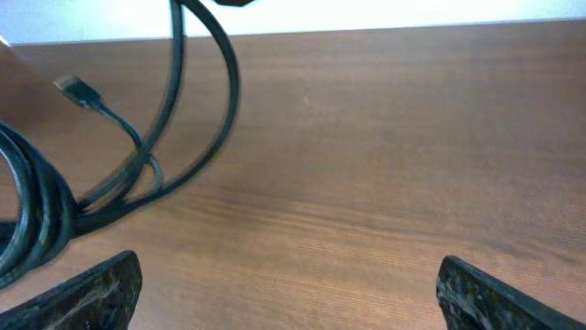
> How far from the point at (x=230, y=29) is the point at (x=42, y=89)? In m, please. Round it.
0.47m
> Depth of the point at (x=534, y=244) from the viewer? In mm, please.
336mm
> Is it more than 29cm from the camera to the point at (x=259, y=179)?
yes
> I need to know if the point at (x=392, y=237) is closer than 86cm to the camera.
yes
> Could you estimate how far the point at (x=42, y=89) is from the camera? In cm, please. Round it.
70cm
